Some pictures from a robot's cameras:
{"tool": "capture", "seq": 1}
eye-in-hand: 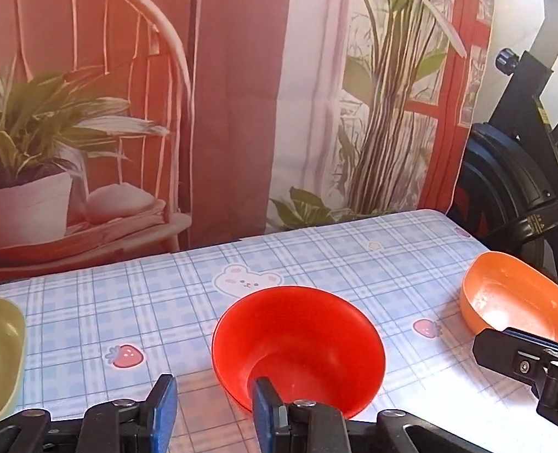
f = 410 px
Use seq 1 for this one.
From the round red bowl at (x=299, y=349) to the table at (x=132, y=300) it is fifteen centimetres.
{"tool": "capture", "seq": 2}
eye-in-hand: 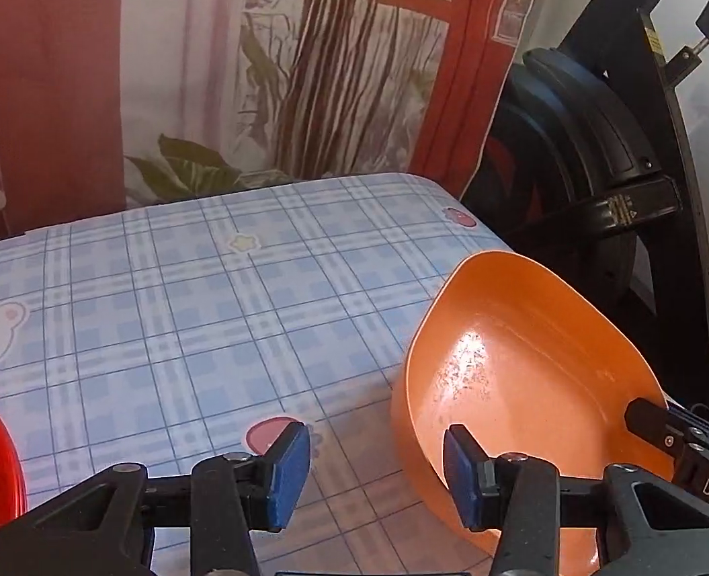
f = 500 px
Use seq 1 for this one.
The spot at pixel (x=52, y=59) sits thirty-two centimetres from the camera.
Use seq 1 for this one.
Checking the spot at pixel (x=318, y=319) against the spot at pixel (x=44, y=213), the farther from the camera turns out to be the spot at pixel (x=44, y=213).
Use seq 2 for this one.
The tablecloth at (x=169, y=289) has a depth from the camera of twenty-four centimetres.
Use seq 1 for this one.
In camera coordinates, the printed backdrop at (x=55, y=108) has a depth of thirty-five centimetres.
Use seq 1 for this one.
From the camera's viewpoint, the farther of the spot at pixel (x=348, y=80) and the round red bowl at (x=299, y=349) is the spot at pixel (x=348, y=80).
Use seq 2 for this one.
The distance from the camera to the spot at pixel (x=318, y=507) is eighteen centimetres.
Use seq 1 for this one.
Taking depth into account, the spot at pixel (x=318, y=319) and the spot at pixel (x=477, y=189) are sixty centimetres apart.
